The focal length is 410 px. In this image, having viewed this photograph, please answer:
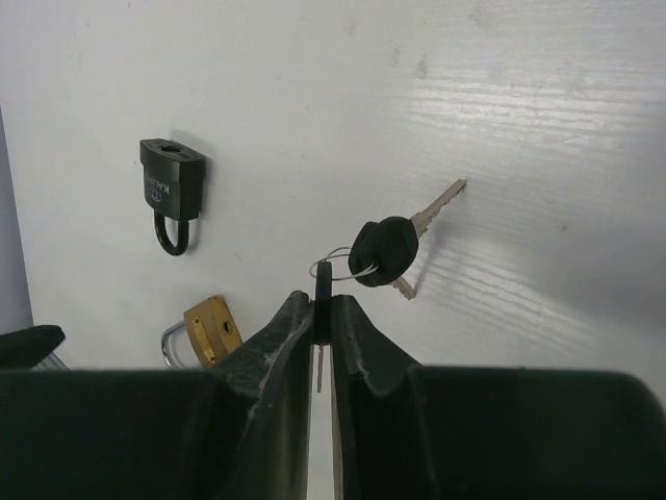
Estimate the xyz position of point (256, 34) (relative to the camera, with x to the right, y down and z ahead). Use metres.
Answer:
(-0.045, -0.128, 0.246)

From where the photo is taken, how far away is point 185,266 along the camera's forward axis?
1.135ft

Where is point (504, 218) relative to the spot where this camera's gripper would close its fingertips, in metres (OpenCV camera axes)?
(0.079, -0.031, 0.031)

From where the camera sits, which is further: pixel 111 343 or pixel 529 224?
pixel 111 343

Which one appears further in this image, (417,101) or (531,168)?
(417,101)

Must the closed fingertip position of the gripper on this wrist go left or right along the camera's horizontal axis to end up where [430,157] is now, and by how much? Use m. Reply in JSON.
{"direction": "right", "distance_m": 0.050}

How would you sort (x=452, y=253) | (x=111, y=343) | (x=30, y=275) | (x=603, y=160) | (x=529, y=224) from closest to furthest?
1. (x=603, y=160)
2. (x=529, y=224)
3. (x=452, y=253)
4. (x=111, y=343)
5. (x=30, y=275)

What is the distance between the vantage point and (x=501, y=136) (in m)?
0.174

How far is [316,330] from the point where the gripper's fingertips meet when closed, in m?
0.013

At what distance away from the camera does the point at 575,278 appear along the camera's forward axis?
167mm

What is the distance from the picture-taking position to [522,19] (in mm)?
160

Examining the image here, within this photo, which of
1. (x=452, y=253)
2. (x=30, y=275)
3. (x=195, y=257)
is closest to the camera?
(x=452, y=253)

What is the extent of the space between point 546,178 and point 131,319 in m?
0.417

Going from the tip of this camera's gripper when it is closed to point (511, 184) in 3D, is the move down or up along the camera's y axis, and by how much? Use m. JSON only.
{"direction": "up", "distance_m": 0.045}

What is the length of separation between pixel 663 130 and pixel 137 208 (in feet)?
1.238

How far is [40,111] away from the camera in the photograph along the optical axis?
1.557 feet

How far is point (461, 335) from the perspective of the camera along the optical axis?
20.4 centimetres

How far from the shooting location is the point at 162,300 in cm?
38.3

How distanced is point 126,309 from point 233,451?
1.473ft

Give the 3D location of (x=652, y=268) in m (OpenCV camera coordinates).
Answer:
(0.121, 0.008, 0.151)

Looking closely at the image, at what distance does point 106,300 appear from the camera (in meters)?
0.466

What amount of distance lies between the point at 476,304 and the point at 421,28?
0.429 feet

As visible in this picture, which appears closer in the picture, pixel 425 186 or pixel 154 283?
pixel 425 186

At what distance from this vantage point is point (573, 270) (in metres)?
0.167

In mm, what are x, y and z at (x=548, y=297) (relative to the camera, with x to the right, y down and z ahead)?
(94, 22, 175)

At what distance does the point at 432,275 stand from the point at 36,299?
26.50 inches

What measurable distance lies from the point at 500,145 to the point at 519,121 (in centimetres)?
1.2
